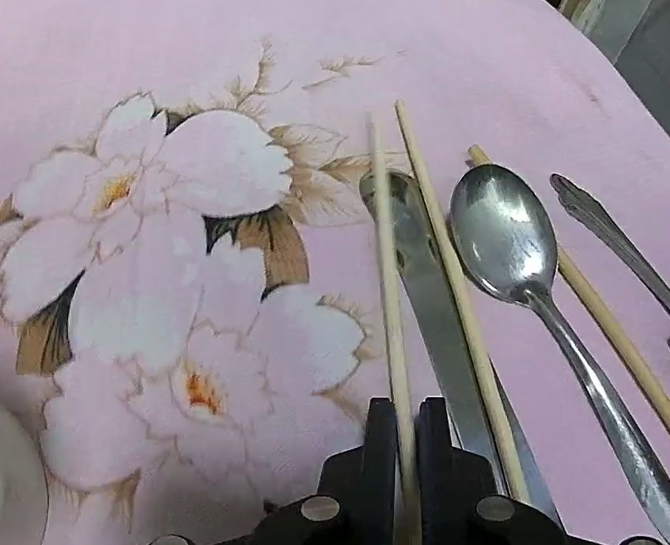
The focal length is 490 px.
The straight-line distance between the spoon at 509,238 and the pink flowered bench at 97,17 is 9 in.
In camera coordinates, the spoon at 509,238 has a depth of 6 in.
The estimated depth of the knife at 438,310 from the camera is 6 in.
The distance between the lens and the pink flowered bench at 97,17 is 8 in.
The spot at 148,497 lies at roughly 4 in from the camera.
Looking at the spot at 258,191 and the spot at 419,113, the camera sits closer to the spot at 258,191.
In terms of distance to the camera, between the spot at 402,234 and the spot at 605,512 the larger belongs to the spot at 402,234.
